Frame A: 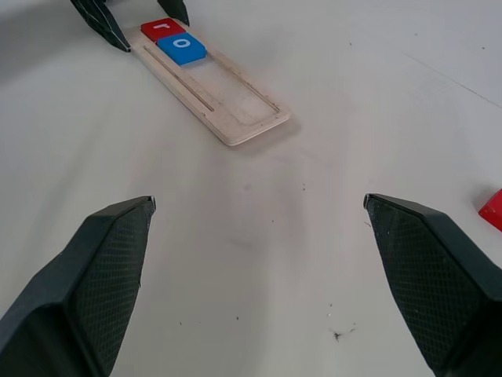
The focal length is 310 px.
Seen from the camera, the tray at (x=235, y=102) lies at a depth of ten inches.
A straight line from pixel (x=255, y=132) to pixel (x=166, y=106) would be three inches long.
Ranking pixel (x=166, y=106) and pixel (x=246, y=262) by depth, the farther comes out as pixel (x=166, y=106).
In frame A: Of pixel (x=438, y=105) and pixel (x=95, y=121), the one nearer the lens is pixel (x=95, y=121).
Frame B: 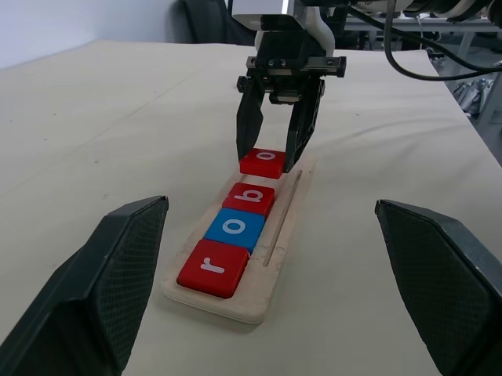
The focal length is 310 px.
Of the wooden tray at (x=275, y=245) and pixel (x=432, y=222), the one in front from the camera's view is pixel (x=432, y=222).
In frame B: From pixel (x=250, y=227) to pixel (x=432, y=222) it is five inches.
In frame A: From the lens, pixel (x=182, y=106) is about nine inches away.
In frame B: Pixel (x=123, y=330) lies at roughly three inches from the camera.
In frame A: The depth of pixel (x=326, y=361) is six inches.
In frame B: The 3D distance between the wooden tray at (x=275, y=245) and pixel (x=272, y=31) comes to six inches.
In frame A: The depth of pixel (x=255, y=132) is nine inches.
